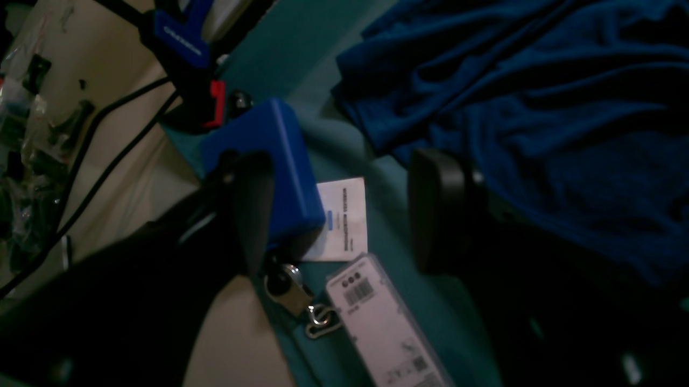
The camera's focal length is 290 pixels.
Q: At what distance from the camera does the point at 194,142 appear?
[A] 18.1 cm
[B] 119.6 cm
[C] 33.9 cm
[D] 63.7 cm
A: C
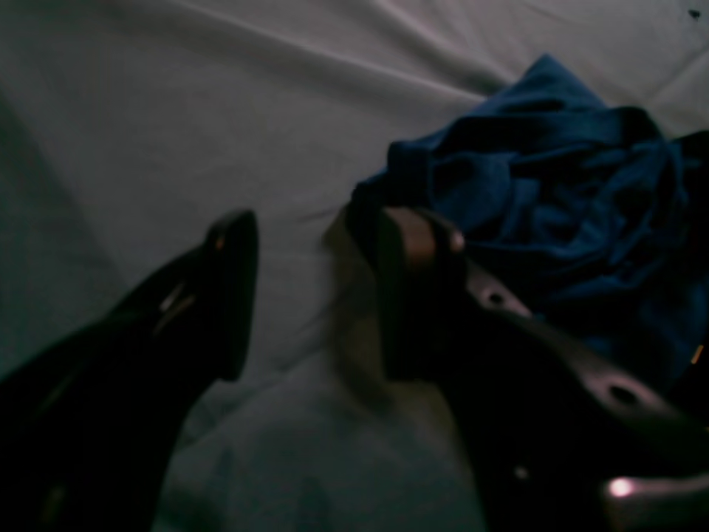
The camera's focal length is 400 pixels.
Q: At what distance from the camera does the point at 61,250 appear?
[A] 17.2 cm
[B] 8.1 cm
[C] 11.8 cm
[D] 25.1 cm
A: A
